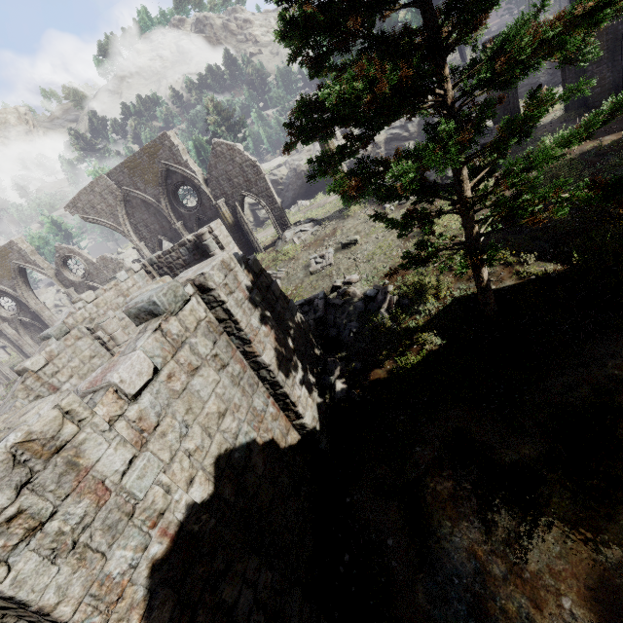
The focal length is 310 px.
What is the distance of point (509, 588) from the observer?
5047mm

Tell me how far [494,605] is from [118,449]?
20.3ft

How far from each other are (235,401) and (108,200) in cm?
2385

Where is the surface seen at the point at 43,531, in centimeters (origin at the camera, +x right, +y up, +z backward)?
(-211, -173, -245)

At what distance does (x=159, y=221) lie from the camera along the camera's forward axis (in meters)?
23.4

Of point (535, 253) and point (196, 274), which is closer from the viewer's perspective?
point (196, 274)

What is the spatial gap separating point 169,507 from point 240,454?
2.02 metres

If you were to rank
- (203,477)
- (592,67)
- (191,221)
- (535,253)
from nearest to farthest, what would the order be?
1. (203,477)
2. (535,253)
3. (592,67)
4. (191,221)

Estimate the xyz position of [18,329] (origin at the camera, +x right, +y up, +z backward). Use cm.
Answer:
(-2635, -162, -2806)

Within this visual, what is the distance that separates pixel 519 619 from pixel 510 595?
28 cm

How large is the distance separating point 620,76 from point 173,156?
76.8 feet

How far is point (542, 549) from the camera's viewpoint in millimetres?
5172

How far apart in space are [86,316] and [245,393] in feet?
37.1

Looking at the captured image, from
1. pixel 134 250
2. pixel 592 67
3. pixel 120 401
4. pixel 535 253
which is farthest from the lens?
pixel 134 250

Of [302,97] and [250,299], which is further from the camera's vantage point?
[302,97]

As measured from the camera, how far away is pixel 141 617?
2.88 meters

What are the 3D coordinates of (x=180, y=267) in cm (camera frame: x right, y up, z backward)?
(-727, 246, -1730)

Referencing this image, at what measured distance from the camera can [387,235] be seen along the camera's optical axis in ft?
50.1

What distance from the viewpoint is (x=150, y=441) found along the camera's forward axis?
3.96 meters

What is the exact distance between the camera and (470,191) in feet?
26.6

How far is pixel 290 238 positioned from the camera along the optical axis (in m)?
20.8

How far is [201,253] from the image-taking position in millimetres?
16734
